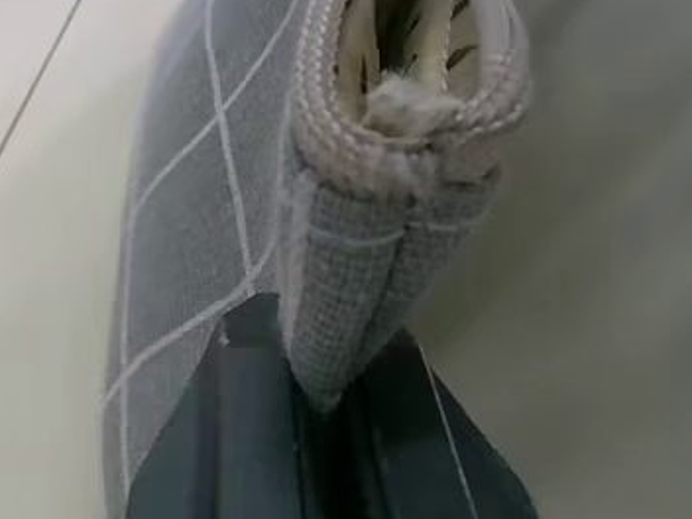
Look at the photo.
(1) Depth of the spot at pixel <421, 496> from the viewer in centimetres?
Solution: 6.3
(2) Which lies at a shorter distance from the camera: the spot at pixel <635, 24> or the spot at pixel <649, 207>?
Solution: spot at pixel <649, 207>
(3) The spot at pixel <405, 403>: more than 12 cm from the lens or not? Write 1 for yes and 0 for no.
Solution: 0
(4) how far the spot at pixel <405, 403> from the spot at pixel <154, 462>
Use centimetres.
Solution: 2.3
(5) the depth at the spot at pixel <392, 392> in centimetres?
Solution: 7.1
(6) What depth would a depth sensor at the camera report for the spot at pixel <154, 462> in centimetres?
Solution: 6.4
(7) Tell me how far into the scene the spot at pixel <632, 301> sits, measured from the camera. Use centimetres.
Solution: 12.9
